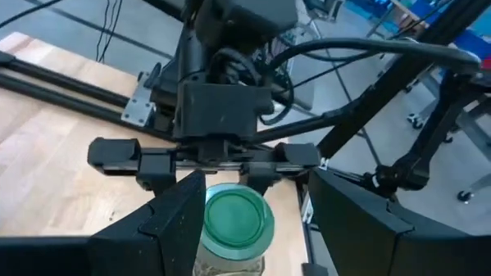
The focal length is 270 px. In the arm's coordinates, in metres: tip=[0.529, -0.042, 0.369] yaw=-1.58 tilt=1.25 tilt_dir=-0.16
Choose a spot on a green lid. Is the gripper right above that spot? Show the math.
Green lid: pixel (235, 219)
Where the gripper would land: (219, 223)
Error right in the picture ≈ 0.007 m
Error up in the picture ≈ 0.003 m
Picture right, in the arm's axes = (cos(yaw), sin(yaw)) = (cos(-1.58), sin(-1.58)) = (-0.009, -1.000)
Picture up, in the arm's axes = (-sin(yaw), cos(yaw)) = (1.000, -0.009)
Move = error right · picture right + error up · picture up = 0.007 · (-0.009, -1.000) + 0.003 · (1.000, -0.009) = (0.003, -0.007) m
Goal = tip + move = (0.529, -0.042) + (0.003, -0.007) = (0.532, -0.049) m
Distance to move = √(0.003² + (-0.007)²) = 0.008 m
Lined up (within 0.02 m)? 0.008 < 0.02, so yes
